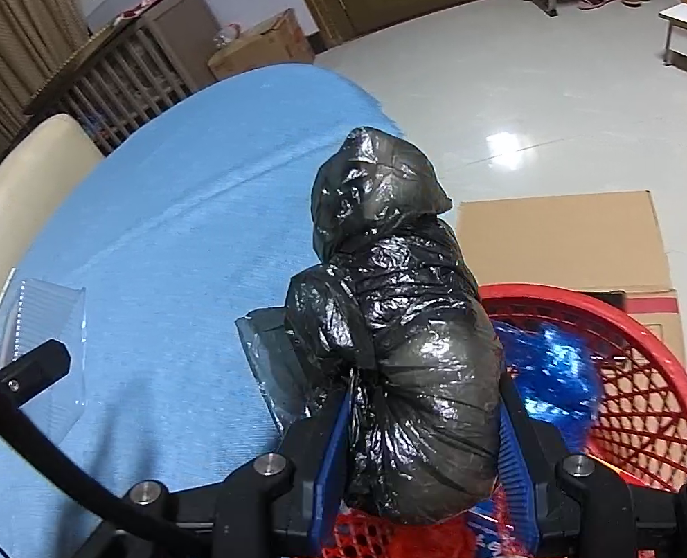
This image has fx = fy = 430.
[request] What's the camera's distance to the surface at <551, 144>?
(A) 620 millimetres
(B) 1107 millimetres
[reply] (B) 1107 millimetres
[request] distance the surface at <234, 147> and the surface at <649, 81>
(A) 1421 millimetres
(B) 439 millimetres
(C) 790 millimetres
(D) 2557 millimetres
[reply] (A) 1421 millimetres
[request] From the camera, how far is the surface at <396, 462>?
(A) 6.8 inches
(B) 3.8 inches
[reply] (B) 3.8 inches
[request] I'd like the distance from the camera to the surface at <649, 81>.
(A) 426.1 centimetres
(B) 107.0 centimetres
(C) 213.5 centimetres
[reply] (B) 107.0 centimetres
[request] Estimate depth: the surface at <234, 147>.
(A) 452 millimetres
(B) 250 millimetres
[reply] (A) 452 millimetres
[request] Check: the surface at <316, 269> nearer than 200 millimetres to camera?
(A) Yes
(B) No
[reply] (A) Yes
